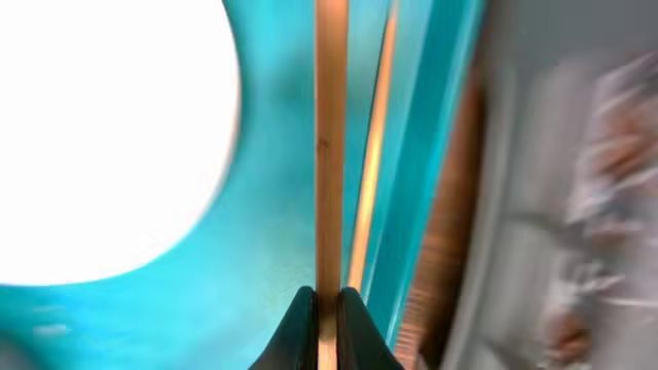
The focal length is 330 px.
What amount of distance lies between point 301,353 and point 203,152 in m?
0.10

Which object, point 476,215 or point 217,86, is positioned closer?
point 217,86

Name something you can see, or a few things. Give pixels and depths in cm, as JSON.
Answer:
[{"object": "wooden chopstick", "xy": [329, 154], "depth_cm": 7.8}]

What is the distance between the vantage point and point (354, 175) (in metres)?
0.15

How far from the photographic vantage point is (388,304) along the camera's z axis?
159 mm

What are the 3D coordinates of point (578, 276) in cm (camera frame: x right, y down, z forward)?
(11.9, 4.4, 15.6)

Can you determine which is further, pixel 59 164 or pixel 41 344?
pixel 41 344

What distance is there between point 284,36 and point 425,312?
147mm

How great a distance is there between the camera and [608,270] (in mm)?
154

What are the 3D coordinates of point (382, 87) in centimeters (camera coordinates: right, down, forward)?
(2.4, -4.0, 13.9)

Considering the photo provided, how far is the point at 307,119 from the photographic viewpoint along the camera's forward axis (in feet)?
0.47

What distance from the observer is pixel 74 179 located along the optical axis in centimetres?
14.5

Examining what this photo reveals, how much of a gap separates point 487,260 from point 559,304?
0.136ft

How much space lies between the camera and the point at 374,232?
0.16 metres

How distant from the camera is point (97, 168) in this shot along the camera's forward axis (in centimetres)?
14.5

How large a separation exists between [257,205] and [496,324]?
0.437 ft

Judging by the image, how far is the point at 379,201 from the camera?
152mm

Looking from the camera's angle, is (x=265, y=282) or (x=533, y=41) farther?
(x=265, y=282)
